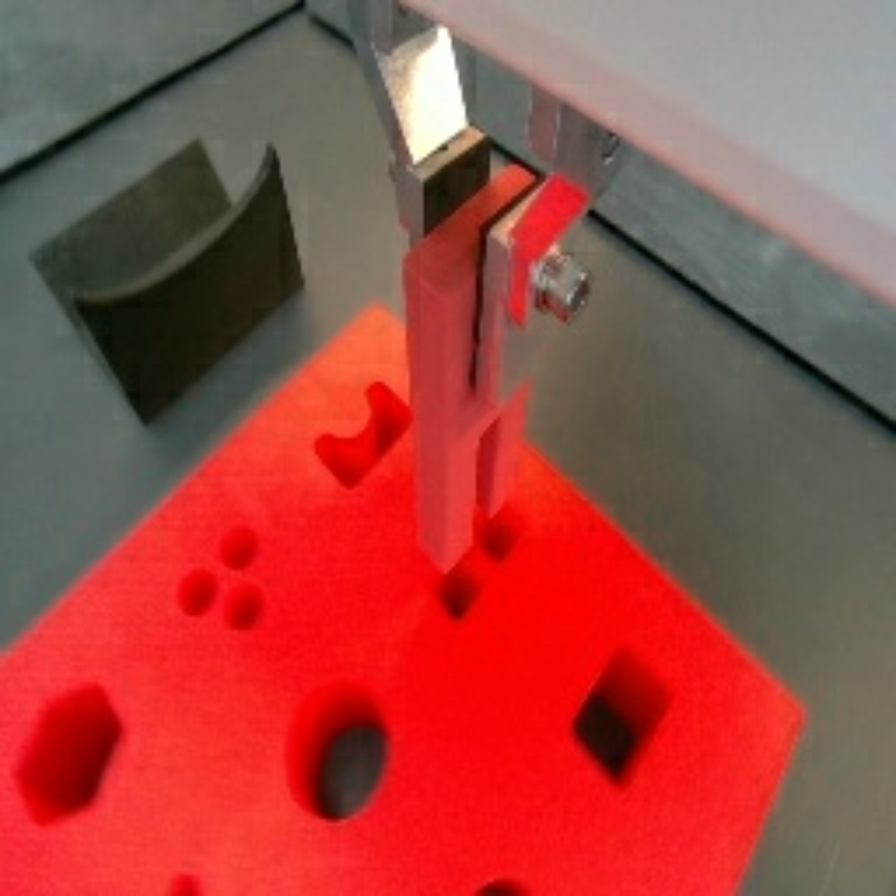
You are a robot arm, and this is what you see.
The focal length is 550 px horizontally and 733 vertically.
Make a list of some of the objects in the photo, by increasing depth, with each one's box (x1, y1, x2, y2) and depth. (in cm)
- red board with holes: [0, 308, 802, 896], 20.2 cm
- black curved block: [35, 144, 301, 420], 28.5 cm

